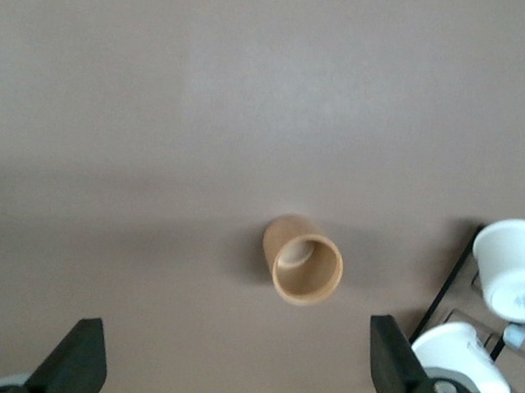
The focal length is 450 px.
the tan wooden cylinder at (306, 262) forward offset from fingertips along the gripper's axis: 42 centimetres
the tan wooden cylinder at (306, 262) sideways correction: Right: 6 centimetres
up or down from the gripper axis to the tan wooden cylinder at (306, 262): Down
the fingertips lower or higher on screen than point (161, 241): Lower
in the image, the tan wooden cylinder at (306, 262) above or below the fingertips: Above
